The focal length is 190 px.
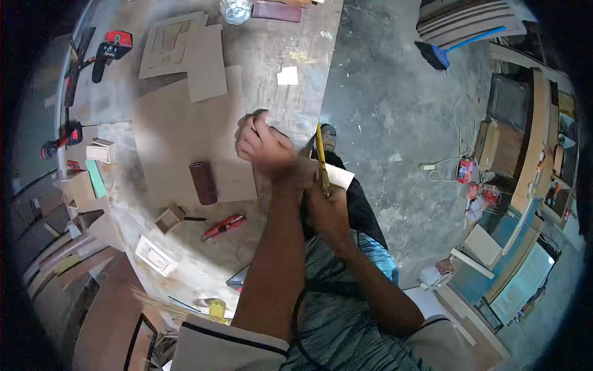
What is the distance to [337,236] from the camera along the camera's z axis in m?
0.324

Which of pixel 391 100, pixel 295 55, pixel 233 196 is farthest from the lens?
pixel 391 100

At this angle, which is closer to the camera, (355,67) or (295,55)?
(295,55)

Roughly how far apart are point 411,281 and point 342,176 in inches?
88.19

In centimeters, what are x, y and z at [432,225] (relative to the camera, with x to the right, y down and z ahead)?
(137.9, 35.7, 162.3)

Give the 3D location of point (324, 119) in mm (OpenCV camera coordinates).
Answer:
(151, -456, 1143)

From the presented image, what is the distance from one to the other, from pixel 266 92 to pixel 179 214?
0.381 meters

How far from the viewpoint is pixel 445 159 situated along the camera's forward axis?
1327 mm

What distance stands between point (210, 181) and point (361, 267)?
371mm

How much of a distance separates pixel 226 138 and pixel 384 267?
1.721ft

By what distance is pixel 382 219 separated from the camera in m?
1.532

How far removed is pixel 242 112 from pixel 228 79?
0.082 m

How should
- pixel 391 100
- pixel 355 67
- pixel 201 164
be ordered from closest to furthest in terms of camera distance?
pixel 201 164, pixel 355 67, pixel 391 100

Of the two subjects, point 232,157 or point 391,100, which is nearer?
point 232,157

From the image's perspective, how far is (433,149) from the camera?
1279 millimetres

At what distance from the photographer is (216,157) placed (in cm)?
39.9

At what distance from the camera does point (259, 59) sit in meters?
0.318

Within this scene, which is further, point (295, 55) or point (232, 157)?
point (232, 157)

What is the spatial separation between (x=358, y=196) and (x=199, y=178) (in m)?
0.549

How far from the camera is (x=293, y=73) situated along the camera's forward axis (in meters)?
0.338

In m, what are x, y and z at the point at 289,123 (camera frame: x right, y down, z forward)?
(-0.026, -0.146, 0.388)

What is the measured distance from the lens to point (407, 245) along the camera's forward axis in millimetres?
1696

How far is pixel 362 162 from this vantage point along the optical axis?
1.292 m
